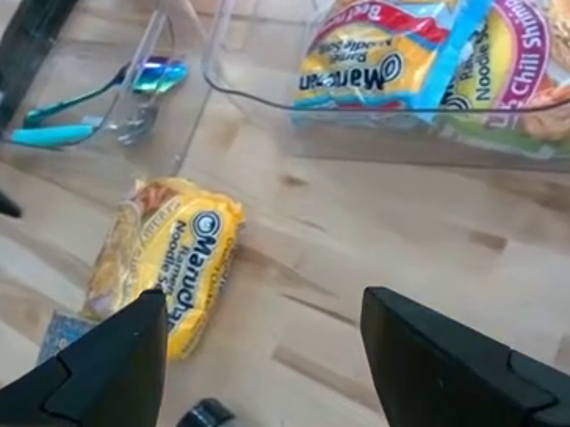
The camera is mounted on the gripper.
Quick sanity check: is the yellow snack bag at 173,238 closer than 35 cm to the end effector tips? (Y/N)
Y
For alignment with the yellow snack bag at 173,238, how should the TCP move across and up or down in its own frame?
left 5.0 cm, then down 7.8 cm
